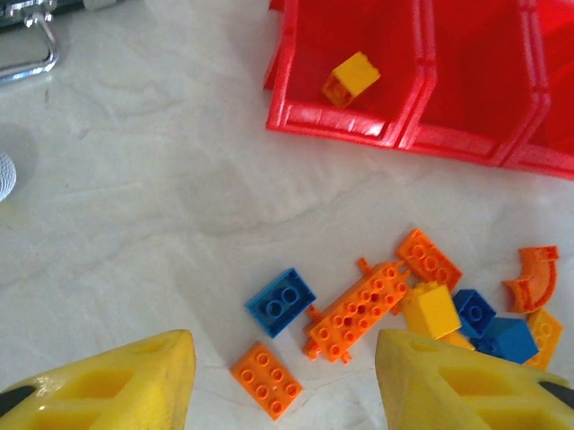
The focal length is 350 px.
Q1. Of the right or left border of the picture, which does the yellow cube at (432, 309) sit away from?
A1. left

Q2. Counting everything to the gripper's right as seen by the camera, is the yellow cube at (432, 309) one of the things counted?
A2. yes

